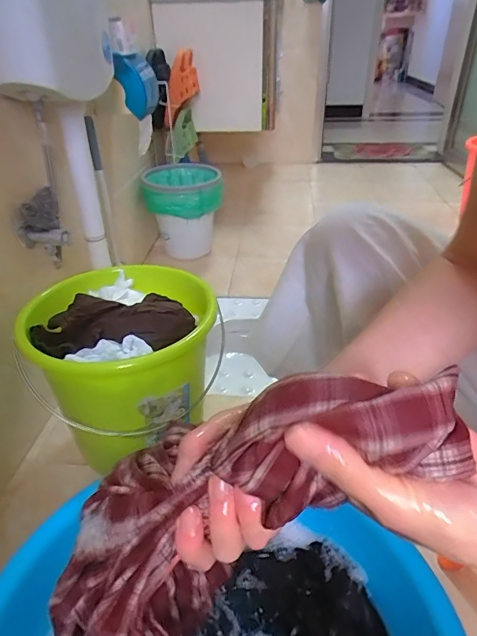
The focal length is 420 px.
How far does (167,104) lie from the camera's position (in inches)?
57.11

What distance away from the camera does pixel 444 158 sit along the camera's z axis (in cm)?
249.6

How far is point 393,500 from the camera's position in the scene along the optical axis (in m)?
0.203

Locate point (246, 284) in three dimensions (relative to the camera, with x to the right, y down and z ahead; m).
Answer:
(0.027, -0.106, 1.349)

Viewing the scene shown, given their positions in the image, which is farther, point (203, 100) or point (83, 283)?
point (203, 100)

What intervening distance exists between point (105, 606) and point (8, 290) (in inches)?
25.18

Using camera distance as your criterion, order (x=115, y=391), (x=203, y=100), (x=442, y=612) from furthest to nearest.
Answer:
1. (x=203, y=100)
2. (x=115, y=391)
3. (x=442, y=612)

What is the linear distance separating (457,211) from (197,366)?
4.869ft

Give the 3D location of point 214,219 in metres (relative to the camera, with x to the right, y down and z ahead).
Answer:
(-0.090, -0.371, 1.604)

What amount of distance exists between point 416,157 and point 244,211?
1261 mm

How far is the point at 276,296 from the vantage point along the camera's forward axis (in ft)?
2.006

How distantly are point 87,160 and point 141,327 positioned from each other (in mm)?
527

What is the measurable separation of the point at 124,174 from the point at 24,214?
568 mm

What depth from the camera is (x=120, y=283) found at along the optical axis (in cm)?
79.7

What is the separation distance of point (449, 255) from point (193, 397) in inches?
18.56

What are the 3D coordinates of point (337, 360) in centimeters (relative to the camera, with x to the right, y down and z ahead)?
(7.9, 3.4, 33.8)

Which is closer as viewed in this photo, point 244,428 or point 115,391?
point 244,428

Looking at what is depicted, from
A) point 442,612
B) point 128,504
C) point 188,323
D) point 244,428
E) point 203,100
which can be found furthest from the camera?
point 203,100

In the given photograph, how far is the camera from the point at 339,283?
0.492m

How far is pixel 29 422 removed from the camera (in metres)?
0.789

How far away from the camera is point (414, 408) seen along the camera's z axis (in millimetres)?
201

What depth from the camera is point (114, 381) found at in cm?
58.9

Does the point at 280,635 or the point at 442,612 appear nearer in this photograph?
the point at 442,612
